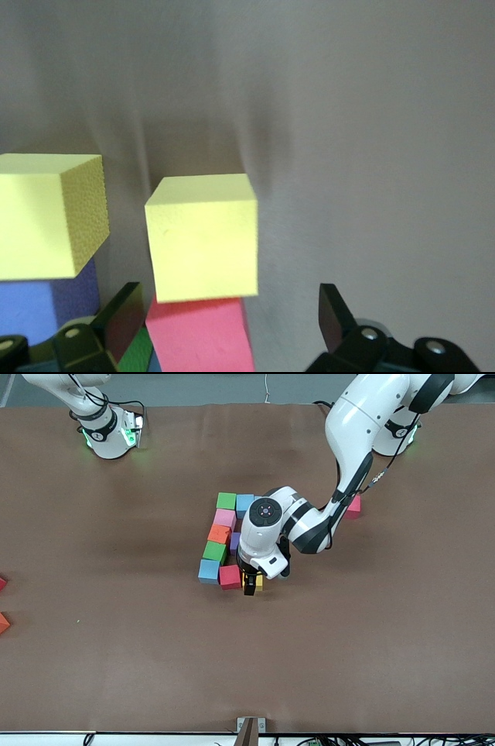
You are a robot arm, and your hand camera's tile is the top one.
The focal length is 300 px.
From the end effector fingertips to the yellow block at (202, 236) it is 4.1 centimetres.
